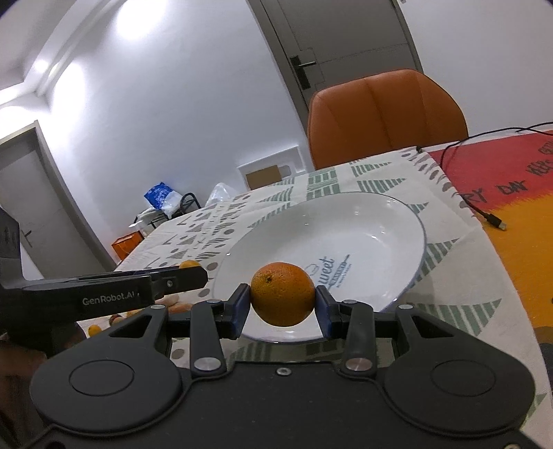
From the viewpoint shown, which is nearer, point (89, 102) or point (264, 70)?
point (264, 70)

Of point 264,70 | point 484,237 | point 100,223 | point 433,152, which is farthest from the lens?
point 100,223

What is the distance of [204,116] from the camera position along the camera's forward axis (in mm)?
1641

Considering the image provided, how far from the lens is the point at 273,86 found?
147.8 cm

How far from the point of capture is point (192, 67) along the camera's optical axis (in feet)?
4.761

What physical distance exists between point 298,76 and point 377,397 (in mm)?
1696

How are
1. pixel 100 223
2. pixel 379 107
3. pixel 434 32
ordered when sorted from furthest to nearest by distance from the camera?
pixel 100 223 > pixel 434 32 > pixel 379 107

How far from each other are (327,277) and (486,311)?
0.496ft

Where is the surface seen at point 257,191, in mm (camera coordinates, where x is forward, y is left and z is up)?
(543, 57, 78)

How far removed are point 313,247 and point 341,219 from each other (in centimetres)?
4.5

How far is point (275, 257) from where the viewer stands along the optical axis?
0.296 metres

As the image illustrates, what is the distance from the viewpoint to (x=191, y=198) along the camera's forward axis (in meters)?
1.978

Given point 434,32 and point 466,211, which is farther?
point 434,32

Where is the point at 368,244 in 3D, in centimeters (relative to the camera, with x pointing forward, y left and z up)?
(25.5, -8.7, -1.6)

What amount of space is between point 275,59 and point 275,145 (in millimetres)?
594

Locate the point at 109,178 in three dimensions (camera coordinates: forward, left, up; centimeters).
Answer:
(203.5, 167.5, 47.9)

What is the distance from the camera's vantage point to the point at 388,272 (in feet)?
0.681

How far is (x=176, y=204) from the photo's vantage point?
1879 mm

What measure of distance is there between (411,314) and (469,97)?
51.39 inches

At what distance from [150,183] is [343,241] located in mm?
2150

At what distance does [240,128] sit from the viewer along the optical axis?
1663 millimetres

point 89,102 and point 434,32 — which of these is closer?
point 434,32

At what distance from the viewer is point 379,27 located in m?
1.148
